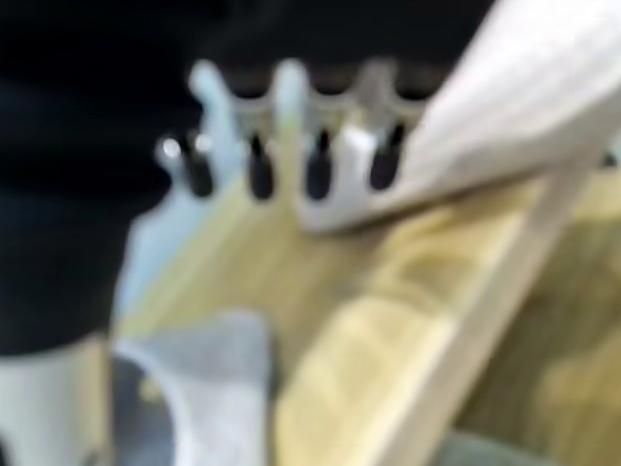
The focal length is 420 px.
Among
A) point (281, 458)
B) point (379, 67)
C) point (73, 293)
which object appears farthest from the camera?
point (281, 458)

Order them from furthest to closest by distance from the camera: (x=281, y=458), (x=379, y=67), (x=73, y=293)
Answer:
(x=281, y=458), (x=379, y=67), (x=73, y=293)

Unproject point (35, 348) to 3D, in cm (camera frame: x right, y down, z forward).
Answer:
(-4.9, 2.0, 7.2)

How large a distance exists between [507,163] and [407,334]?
0.084m

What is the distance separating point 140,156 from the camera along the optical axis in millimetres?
64

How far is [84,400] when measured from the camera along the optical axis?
84mm

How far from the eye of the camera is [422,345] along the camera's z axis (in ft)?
0.497

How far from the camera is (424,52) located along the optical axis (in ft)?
0.291

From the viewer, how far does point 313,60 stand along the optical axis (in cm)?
8.2

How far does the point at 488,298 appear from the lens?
156mm

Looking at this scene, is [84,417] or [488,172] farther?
[488,172]

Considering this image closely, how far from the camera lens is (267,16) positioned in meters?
0.070

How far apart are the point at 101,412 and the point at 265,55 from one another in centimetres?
8.3

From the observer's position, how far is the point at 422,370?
0.143m

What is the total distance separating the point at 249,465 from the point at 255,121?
0.378 ft

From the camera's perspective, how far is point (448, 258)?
0.176 meters

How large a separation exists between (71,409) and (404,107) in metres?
0.108

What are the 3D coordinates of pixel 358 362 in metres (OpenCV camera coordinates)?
(0.019, 0.052, 0.165)

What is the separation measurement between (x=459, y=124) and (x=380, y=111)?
0.082 meters

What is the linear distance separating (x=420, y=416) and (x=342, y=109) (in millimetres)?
102

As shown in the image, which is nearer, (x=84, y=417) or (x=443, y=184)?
(x=84, y=417)

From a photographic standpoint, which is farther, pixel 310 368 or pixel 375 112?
pixel 310 368

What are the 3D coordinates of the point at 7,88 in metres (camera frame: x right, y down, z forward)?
(-0.036, -0.017, 0.051)
